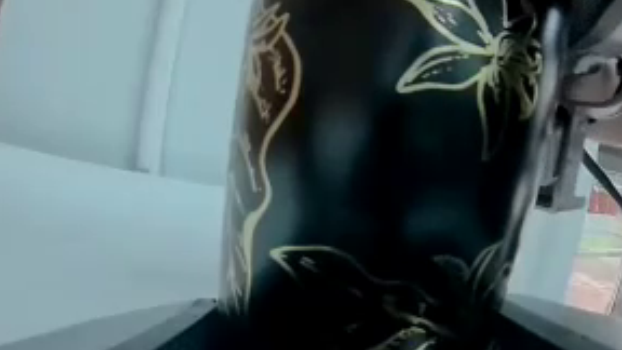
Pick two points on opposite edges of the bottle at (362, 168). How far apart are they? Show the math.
True size ≈ 8.0 cm
Edge pixels: (233, 140), (529, 205)
Size in pixels = sqrt((529 - 233)^2 + (205 - 140)^2) = 303 px
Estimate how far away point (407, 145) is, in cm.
6.8
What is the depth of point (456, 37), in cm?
6.6
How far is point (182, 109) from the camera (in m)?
0.534
